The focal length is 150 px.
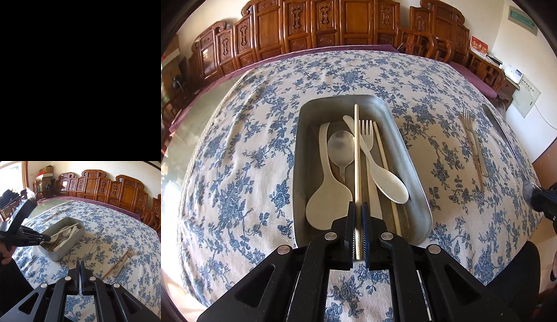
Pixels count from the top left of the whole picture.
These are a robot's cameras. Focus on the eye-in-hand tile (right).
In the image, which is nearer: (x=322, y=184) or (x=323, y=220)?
(x=323, y=220)

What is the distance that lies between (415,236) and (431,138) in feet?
0.593

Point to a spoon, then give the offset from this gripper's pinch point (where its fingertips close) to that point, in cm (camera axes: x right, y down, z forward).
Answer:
(340,148), offset (-2.4, -6.1, 7.1)

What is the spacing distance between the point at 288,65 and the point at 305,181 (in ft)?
1.581

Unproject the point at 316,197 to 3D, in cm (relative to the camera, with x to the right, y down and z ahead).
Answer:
(-4.9, 3.4, 17.0)

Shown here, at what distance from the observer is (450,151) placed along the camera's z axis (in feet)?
0.776

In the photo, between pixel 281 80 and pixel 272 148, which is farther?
pixel 281 80

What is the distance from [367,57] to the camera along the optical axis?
0.453m

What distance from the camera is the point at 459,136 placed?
0.854 feet

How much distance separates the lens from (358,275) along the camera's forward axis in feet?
0.455

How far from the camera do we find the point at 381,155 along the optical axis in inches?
8.50

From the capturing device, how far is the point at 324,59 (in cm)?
43.1

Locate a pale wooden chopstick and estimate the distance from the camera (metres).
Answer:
(357,148), 0.157 metres

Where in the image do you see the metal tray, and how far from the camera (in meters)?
[299, 148], 0.166 meters

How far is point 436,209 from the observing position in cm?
18.2

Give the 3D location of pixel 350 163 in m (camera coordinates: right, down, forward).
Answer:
(-0.011, -0.007, 0.207)

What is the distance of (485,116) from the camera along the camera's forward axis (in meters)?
0.325

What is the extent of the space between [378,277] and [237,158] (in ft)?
0.934

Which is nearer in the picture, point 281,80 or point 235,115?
point 235,115

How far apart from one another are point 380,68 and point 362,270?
1.641ft
